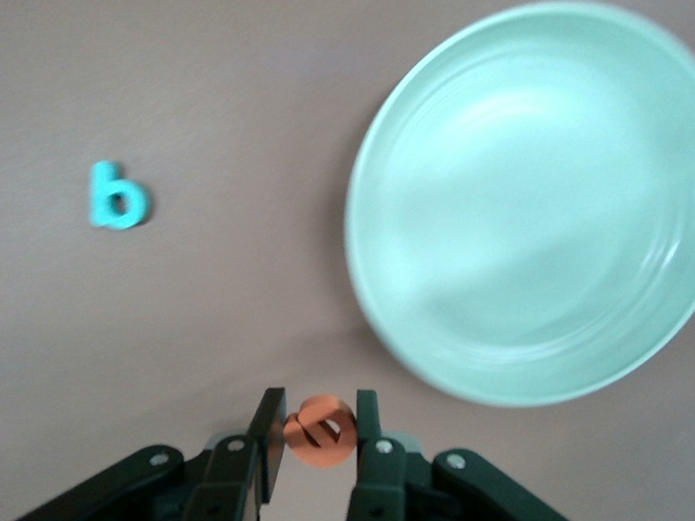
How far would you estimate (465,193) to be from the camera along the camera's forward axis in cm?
22.5

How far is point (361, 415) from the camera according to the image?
13.7 centimetres

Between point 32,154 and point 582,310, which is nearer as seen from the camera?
point 32,154

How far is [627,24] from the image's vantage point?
0.191m

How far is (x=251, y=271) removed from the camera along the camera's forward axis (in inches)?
8.97

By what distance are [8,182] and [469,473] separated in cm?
24.7

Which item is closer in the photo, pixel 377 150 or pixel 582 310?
pixel 377 150

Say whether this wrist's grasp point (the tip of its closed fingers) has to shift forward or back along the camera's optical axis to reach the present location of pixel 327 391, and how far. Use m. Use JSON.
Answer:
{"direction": "forward", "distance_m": 0.081}

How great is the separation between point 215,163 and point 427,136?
0.110m

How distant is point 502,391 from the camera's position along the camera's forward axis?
23.2cm

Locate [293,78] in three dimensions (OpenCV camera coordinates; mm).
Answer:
(-28, -92, 210)

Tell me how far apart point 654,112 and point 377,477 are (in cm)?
22.9

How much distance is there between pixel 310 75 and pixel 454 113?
76mm

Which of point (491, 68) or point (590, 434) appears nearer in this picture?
point (491, 68)

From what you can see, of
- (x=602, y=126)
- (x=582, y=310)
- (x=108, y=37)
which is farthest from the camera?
(x=582, y=310)

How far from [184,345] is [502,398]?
0.583ft

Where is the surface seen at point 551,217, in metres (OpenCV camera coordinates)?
(0.111, -0.025, 0.231)

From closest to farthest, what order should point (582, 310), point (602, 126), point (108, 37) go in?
point (108, 37) → point (602, 126) → point (582, 310)

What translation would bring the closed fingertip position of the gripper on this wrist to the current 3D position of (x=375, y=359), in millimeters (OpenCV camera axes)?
(25, -3, 79)

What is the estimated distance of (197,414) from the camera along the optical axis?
24.2cm

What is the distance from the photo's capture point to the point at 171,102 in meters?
0.208

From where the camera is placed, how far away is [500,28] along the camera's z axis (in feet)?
0.629

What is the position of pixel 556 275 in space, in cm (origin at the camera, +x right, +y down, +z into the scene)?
(11.7, 0.7, 23.8)

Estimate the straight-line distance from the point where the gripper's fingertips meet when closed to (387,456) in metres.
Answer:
0.055

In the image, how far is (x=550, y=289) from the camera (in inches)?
9.44

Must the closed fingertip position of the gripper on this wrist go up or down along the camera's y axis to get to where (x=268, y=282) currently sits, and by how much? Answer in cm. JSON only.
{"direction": "up", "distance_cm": 4.9}

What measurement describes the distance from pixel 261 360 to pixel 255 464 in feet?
0.421
